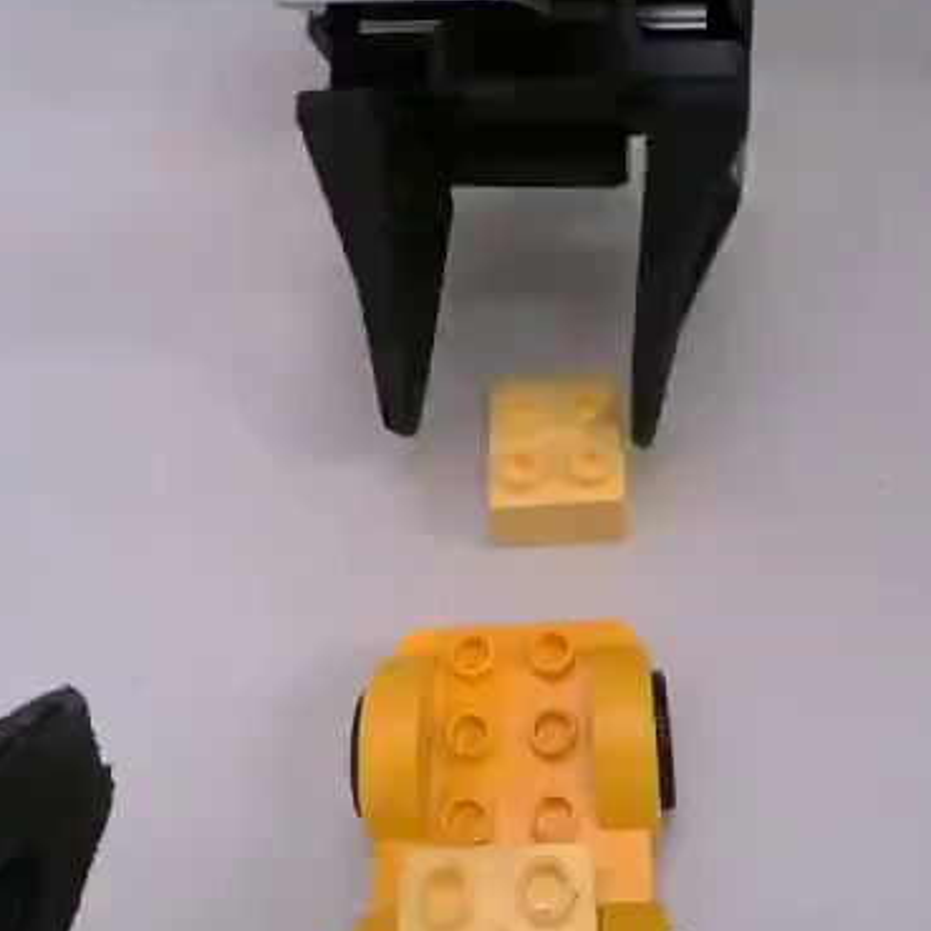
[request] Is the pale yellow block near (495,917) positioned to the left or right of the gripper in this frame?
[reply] Left
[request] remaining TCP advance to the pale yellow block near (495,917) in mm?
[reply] Roughly 33 mm
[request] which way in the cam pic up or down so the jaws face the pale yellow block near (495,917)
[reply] Down
